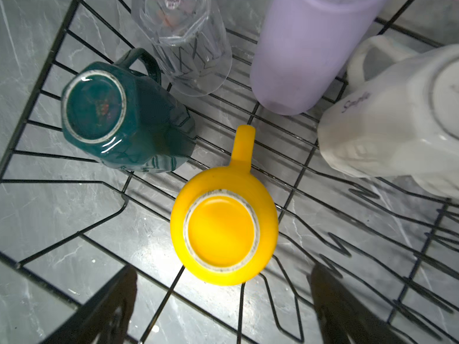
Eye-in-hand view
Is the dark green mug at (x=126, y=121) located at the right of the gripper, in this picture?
no
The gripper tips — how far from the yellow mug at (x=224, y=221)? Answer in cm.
about 4.0 cm
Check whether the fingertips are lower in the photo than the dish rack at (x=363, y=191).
yes
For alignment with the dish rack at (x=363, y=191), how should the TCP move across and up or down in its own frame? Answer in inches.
6.8 in to the right; 1.8 in down
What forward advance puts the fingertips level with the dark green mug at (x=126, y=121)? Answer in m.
about 0.062 m
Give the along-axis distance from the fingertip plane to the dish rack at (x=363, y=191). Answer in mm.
about 136 mm
